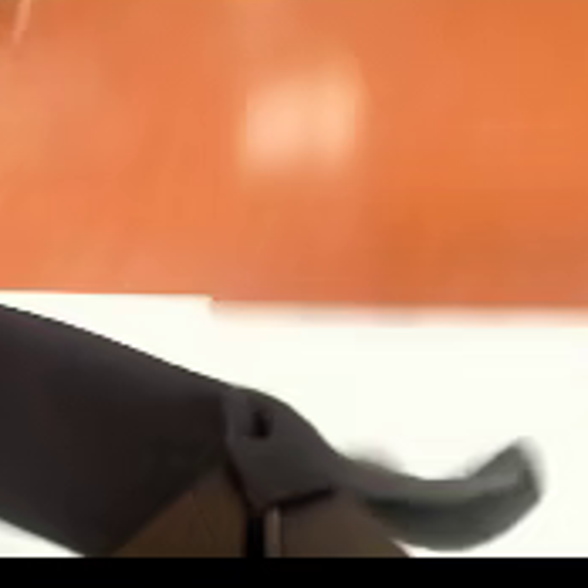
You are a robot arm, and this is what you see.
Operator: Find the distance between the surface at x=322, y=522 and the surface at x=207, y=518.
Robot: It comes to 22 mm.
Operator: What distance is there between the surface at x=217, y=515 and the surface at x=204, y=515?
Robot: 3 mm
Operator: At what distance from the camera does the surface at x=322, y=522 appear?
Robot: Maybe 144 mm.
